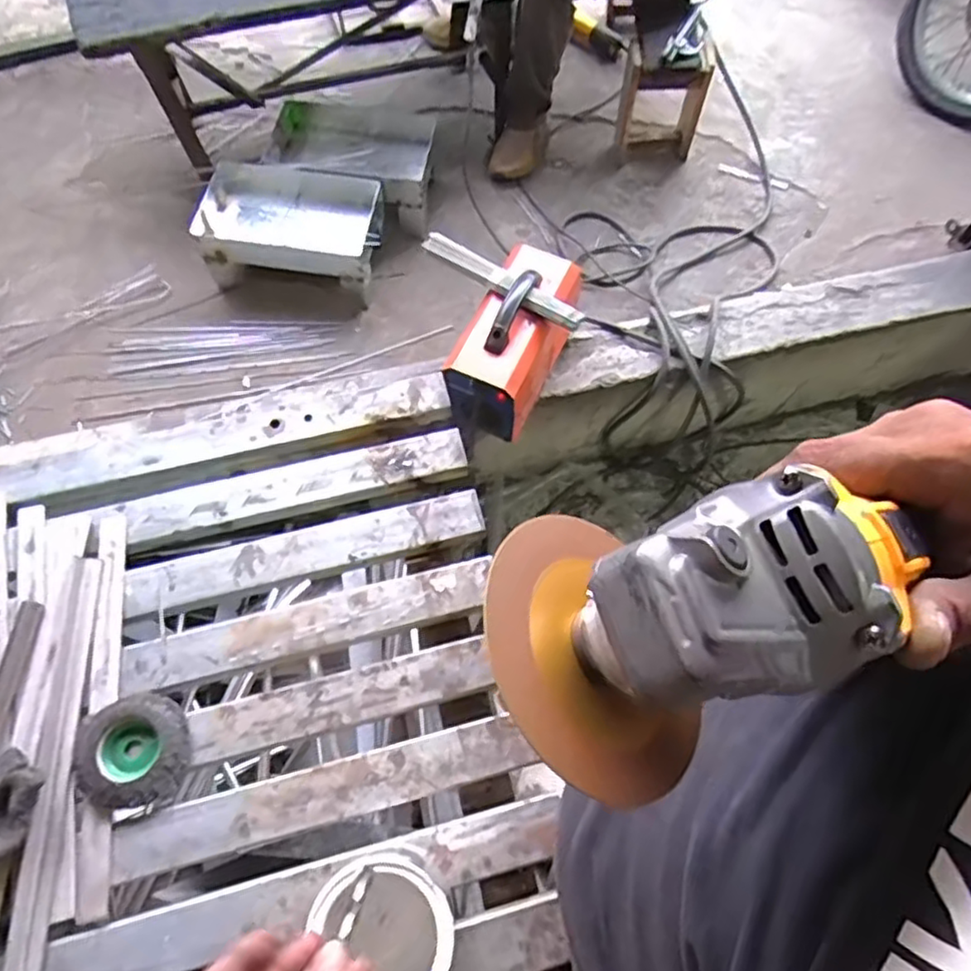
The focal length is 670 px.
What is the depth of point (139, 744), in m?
0.58
